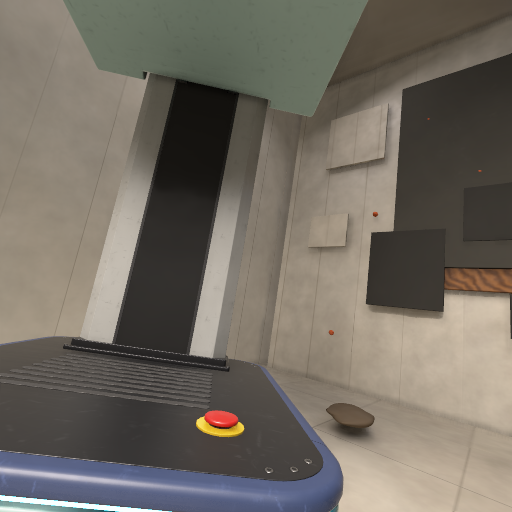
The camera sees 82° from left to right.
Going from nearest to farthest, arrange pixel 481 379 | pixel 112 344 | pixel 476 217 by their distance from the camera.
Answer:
pixel 112 344 < pixel 481 379 < pixel 476 217

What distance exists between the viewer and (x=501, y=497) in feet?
2.580

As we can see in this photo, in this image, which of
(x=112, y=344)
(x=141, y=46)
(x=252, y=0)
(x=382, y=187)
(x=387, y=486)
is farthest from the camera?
(x=382, y=187)

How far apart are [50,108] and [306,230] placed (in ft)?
5.784

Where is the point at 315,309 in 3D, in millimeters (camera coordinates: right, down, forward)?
(438, 393, 2162)

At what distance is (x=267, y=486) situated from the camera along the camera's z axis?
0.657ft

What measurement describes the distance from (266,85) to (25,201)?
1.117m

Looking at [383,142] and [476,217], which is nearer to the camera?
[476,217]

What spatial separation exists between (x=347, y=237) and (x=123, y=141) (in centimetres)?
156.1

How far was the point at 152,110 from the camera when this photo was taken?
0.642 meters

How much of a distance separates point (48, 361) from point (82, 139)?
4.161 ft

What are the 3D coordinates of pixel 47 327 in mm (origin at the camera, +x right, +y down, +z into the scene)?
(-886, 304, 1249)

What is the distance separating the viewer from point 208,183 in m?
0.627

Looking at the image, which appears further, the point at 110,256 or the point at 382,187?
the point at 382,187

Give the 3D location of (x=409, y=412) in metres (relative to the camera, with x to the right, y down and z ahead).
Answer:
(0.809, 0.825, 1.550)

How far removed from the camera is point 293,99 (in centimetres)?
66.4

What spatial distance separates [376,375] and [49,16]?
2.457 m

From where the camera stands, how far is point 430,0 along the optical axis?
184.2 cm

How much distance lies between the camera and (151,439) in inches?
9.43

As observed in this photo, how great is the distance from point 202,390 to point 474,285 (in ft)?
5.648

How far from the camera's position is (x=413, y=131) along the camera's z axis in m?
1.975

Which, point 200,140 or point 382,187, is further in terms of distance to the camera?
point 382,187

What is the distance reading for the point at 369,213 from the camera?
6.867ft
